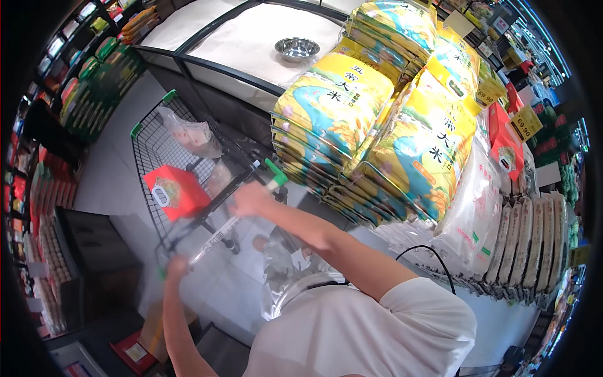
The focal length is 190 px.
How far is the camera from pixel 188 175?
3.196 feet

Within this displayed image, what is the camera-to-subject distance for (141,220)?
125.6cm

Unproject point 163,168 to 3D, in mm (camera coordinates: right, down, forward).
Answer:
(-642, -126, 743)

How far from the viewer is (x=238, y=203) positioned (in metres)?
0.48

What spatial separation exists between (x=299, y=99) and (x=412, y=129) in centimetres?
34.9

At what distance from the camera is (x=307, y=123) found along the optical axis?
568 millimetres

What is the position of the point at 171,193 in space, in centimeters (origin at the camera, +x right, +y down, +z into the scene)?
(-54.3, -1.0, 69.2)

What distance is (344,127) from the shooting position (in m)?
0.55

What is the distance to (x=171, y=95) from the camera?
2.687ft

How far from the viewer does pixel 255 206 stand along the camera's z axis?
1.552 ft

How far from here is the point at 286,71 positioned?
2.545 feet

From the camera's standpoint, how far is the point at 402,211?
61.3cm

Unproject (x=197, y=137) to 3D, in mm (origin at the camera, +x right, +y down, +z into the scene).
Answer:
(-454, -259, 750)

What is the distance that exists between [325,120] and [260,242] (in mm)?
1139

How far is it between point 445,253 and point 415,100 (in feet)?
2.38

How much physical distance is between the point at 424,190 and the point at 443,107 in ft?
0.92

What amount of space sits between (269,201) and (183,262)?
1.035 feet

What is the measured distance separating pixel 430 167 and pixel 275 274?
2.196 feet
